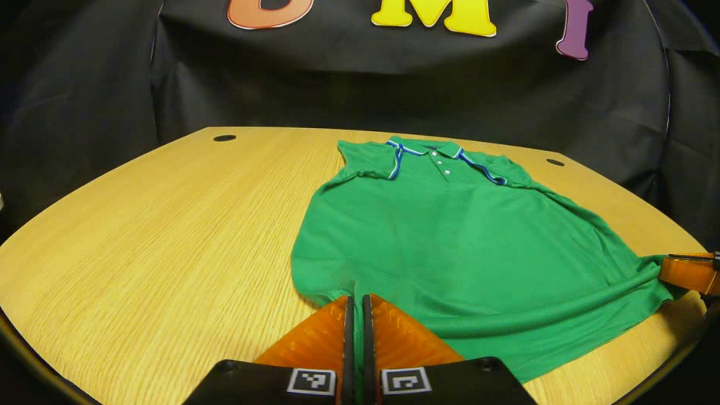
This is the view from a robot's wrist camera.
The distance from the camera to the spot at pixel (497, 180) is 13 in.
The spot at pixel (443, 348) sits 3 in from the camera.
The camera is separated from the spot at pixel (391, 120) by 25 in.
Measured from the camera, the spot at pixel (204, 297) is 6 in away.
Relative to the camera, the spot at pixel (392, 144) sits at a depth of 18 in.
